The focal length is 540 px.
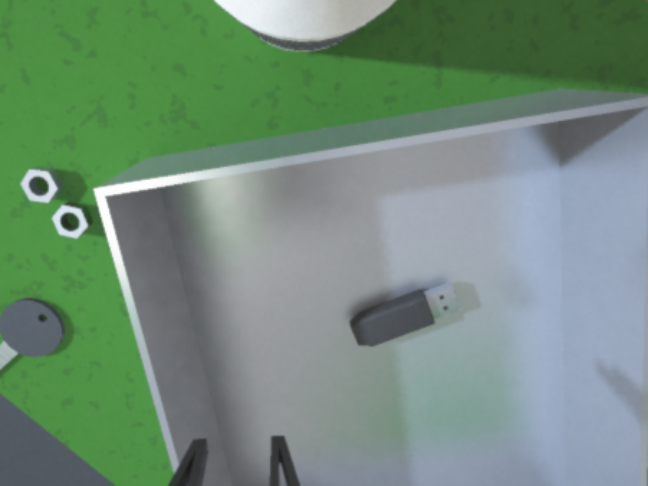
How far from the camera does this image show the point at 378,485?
0.269m

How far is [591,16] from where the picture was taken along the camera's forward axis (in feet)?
0.692

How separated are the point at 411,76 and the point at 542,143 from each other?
0.059m

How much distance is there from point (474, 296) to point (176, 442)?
0.137 meters

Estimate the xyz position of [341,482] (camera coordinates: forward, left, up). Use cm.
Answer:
(26.7, -0.8, -11.7)

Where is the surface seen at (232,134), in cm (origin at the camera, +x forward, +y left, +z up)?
(21.8, 3.7, 4.4)

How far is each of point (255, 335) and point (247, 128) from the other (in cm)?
9.1

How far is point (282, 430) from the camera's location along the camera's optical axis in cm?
25.7

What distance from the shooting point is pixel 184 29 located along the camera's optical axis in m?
0.205

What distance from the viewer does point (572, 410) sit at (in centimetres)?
25.1

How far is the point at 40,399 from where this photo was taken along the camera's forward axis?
25.0cm

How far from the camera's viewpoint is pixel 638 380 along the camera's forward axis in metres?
0.191

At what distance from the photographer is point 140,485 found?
26.7 centimetres

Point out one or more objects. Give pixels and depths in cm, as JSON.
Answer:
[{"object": "bin", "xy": [437, 410], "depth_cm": 25.7}, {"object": "key", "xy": [22, 335], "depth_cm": 23.7}, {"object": "nut", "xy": [66, 226], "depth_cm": 22.2}, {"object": "plug", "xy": [403, 315], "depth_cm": 23.1}]
